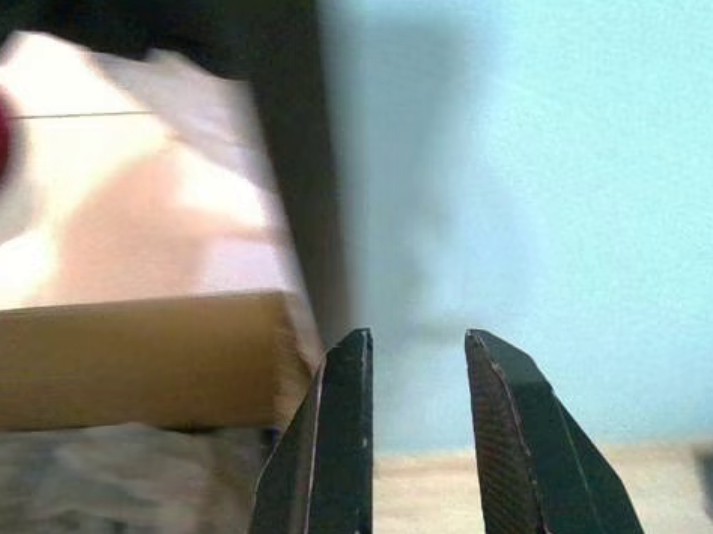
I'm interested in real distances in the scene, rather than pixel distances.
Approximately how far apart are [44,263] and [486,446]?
35.38 inches

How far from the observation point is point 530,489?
7.1 centimetres

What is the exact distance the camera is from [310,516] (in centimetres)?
6.7

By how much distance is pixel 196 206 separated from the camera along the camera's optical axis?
88.8cm

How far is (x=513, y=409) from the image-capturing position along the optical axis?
82 mm

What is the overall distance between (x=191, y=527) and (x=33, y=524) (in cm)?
13.3

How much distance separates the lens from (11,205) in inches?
35.62

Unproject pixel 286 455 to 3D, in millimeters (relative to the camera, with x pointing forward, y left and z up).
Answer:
(78, 9, -24)

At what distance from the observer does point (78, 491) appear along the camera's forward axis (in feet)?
1.83

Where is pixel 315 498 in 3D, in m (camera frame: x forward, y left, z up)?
(0.069, 0.005, -0.026)

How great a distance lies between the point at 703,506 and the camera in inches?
27.40

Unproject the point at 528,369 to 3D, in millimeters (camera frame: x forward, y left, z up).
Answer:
(91, -26, -15)

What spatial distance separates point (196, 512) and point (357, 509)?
1.871 ft

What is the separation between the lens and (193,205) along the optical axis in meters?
0.89

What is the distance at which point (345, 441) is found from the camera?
0.08 meters
